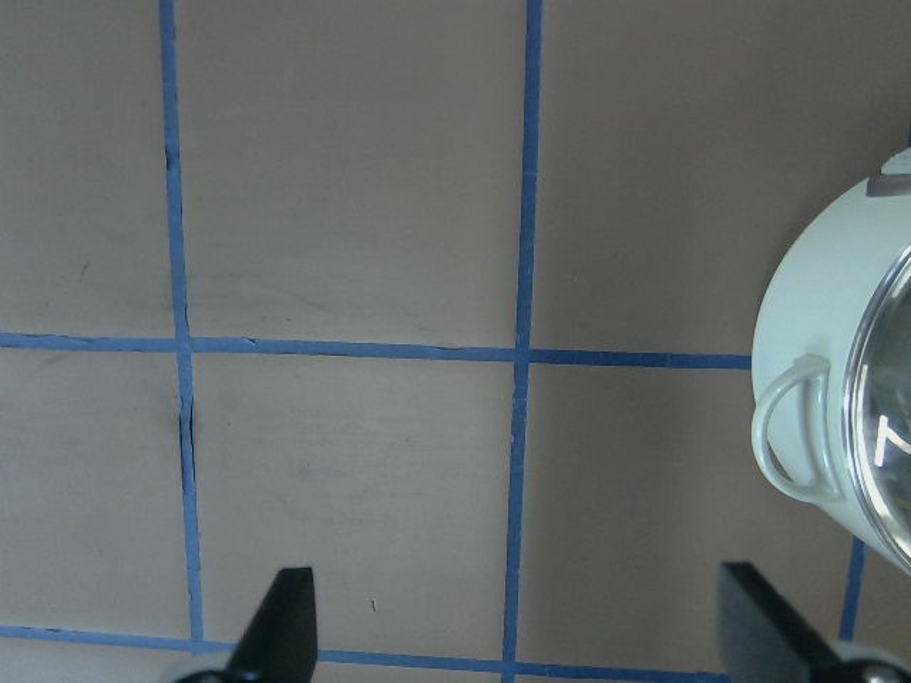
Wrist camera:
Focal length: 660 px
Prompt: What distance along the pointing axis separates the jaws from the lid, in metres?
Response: 0.161 m

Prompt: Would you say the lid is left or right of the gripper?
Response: right

